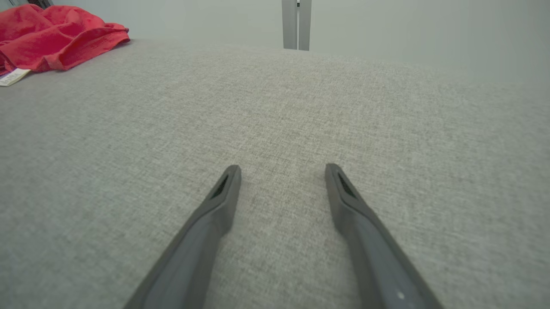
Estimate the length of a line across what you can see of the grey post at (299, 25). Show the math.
True size ≈ 7.4 cm
Edges: (282, 25), (310, 25)
Apparent size = 310 - 282 = 28 px
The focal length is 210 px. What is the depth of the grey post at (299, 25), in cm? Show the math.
Distance = focal length × true size / apparent size = 210 × 7.4 / 28 = 55.5 cm
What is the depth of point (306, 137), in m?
0.124
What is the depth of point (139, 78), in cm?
19.4
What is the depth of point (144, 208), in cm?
9.7
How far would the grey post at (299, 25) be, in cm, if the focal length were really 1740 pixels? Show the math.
Distance = focal length × true size / apparent size = 1740 × 7.4 / 28 = 459.9 cm
